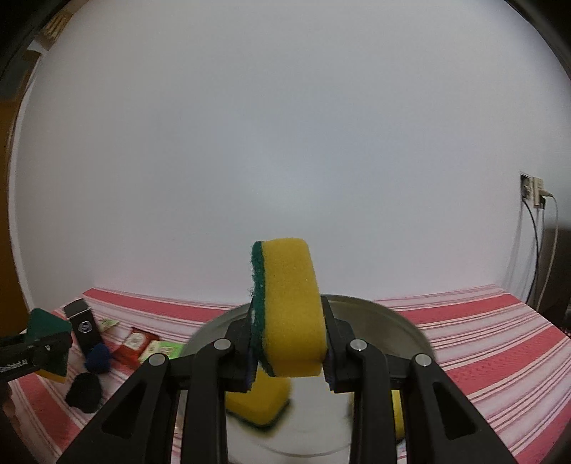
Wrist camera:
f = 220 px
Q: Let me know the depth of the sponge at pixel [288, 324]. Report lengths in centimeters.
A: 8.3cm.
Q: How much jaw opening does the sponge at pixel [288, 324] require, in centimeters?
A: 2.9cm.
